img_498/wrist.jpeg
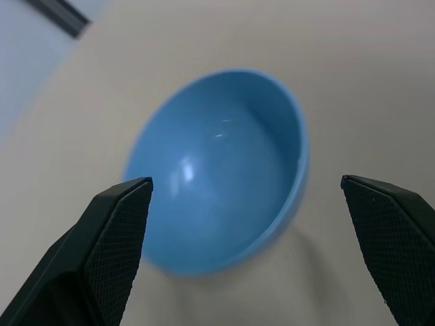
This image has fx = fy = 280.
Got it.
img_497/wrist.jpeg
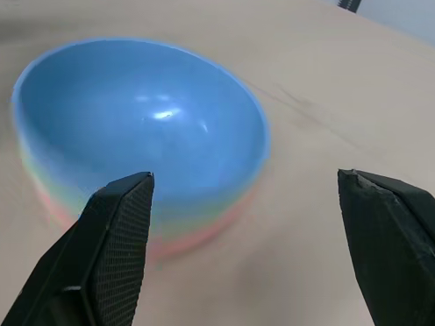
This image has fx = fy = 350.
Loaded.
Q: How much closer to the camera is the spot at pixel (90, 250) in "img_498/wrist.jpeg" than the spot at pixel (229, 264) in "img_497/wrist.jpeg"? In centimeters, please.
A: 14.7 cm
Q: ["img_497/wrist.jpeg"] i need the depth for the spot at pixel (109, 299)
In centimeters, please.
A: 6.6 cm
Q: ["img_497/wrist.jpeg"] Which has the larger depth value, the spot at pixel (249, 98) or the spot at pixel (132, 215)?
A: The spot at pixel (249, 98)
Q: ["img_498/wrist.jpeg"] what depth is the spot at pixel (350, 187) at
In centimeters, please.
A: 9.7 cm
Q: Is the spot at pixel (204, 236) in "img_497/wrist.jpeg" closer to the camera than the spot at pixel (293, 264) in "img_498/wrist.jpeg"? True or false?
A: False
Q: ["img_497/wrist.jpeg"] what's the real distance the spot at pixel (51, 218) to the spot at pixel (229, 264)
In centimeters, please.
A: 11.1 cm
